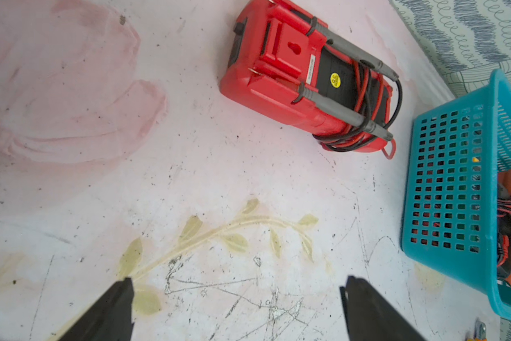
For a straight-on approach to the red multimeter at pixel (x=303, y=75), shift the end effector 5.2 cm to the right and 3.0 cm up.
The red multimeter at pixel (x=303, y=75) lies ahead of the gripper tips, along the gripper axis, by 16.1 cm.
